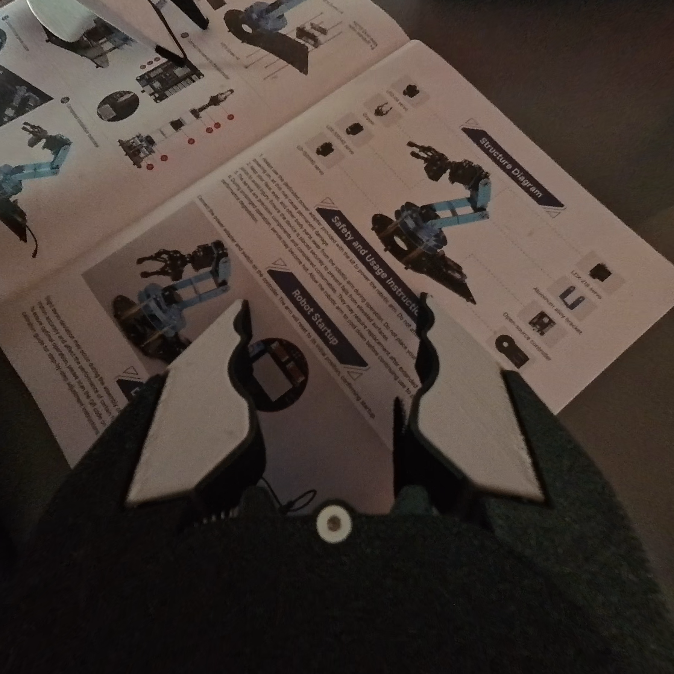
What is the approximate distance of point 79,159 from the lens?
0.172 metres

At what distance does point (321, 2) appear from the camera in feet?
0.639

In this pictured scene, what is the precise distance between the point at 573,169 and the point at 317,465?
0.206 meters

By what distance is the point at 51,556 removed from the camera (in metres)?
0.052

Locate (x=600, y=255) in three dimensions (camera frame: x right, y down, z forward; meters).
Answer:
(0.135, -0.042, 0.154)

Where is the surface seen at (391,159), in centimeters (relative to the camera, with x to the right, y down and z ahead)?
(3.1, -10.1, 16.9)

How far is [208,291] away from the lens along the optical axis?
15.5 centimetres

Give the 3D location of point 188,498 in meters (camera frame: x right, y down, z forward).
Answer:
(-0.029, 0.032, 0.061)

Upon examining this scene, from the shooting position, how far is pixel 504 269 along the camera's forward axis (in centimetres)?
15.4

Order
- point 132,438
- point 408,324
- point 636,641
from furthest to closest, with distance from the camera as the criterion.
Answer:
point 408,324, point 132,438, point 636,641

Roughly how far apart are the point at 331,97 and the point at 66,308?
0.188m

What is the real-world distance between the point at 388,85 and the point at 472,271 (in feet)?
0.419

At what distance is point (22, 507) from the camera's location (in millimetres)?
135

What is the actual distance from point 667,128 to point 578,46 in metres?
0.074

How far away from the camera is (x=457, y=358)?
0.310ft

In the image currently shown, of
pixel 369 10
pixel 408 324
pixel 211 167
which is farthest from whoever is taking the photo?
pixel 369 10

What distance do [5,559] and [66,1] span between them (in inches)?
10.77

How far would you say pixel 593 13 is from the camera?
18.8cm

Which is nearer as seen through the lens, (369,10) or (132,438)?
(132,438)

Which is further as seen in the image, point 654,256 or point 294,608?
point 654,256

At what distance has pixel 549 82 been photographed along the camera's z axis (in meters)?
0.177

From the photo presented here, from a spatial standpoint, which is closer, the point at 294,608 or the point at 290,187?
the point at 294,608

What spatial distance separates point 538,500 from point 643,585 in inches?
0.63
